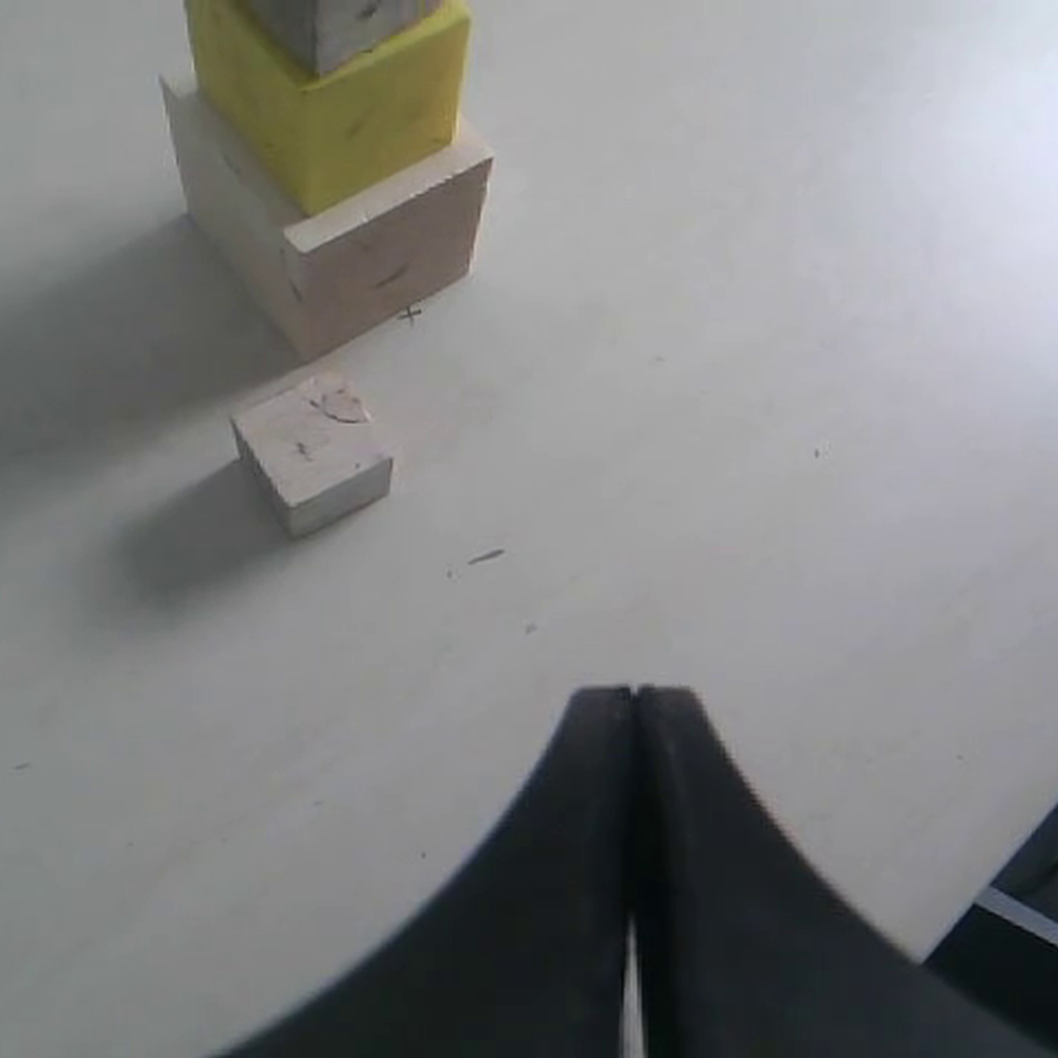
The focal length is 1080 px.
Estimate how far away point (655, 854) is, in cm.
9.0
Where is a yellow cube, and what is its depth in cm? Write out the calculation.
Pixel: (331, 133)
Edge pixels: (217, 106), (457, 106)
Span in the image = 457 - 217 = 240 px
Real span ≈ 7.6 cm
Distance from the camera = focal length * real span / span in the image = 1080 * 7.6 / 240 = 34.2 cm
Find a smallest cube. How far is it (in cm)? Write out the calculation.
Pixel: (311, 441)
Edge pixels: (284, 393), (345, 515)
Span in the image = sqrt((345 - 284)^2 + (515 - 393)^2) = 136 px
Real span ≈ 4.9 cm
Distance from the camera = focal length * real span / span in the image = 1080 * 4.9 / 136 = 38.9 cm
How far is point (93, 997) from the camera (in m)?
0.333
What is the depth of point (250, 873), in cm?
35.5
